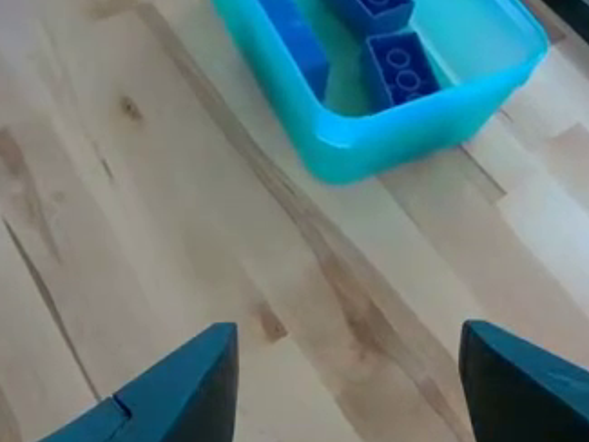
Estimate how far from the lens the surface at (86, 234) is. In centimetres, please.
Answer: 29.1 cm
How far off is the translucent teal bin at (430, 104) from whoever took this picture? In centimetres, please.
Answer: 26.6 cm
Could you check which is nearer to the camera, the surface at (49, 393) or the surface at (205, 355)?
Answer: the surface at (205, 355)
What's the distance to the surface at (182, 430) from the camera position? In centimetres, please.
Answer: 7.0 cm
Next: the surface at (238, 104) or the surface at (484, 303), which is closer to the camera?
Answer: the surface at (484, 303)
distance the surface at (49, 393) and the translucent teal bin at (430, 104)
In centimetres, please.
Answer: 20.9 cm
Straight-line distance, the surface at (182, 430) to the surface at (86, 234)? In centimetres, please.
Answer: 23.9 cm
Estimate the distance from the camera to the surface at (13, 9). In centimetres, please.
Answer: 35.8 cm
